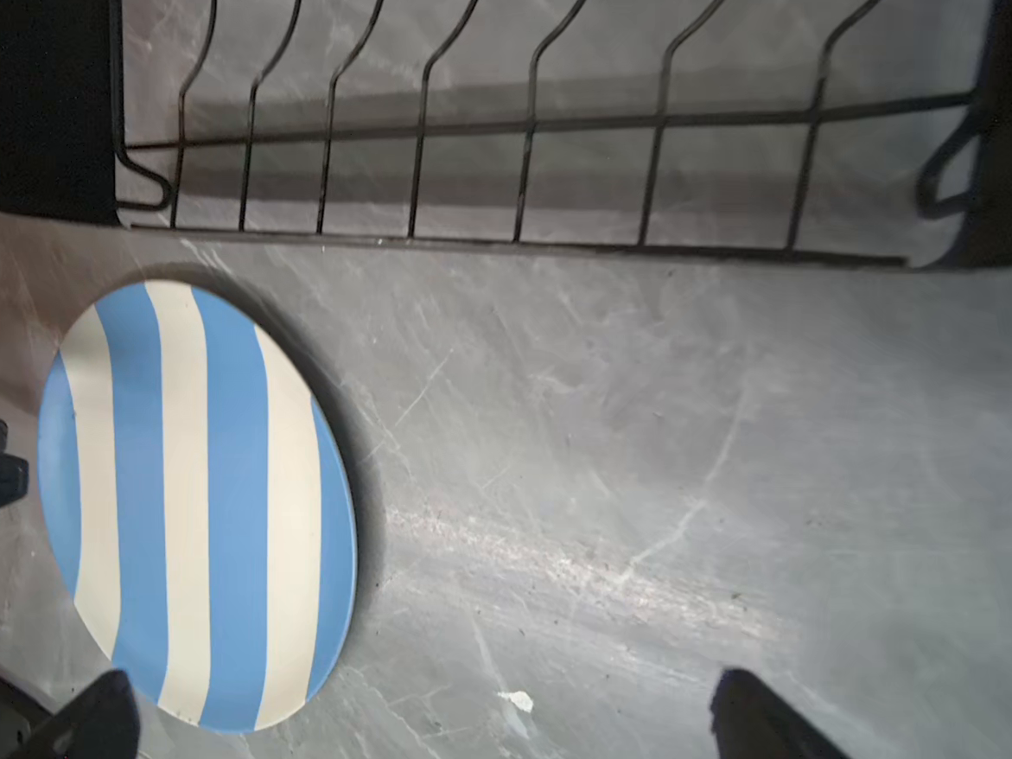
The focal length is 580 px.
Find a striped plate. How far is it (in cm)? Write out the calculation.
Position in the image: (193, 472)
Endpoints: (112, 292), (282, 718)
Apparent size = √((282 - 112)² + (718 - 292)²) = 459 px
Actual size ≈ 20.9 cm
Distance = focal length × actual size / apparent size = 580 × 20.9 / 459 = 26.4 cm
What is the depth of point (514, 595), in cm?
22.0
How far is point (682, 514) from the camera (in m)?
0.191
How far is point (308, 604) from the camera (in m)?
0.264
